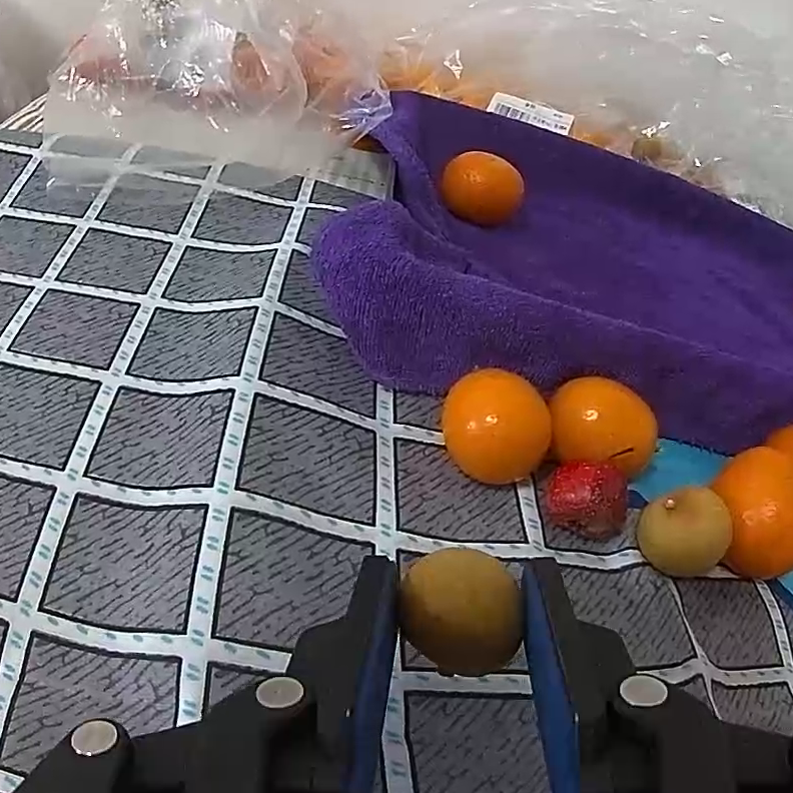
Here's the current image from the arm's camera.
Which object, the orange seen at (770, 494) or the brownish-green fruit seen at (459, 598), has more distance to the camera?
It's the orange.
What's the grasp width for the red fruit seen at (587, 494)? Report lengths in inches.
roughly 0.9in
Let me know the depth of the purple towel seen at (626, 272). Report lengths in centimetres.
The purple towel seen at (626, 272) sits about 29.4cm away.
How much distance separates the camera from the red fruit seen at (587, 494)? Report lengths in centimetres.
Somewhere near 16.4cm.
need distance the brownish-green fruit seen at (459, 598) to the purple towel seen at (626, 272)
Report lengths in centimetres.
They're about 22.9cm apart.
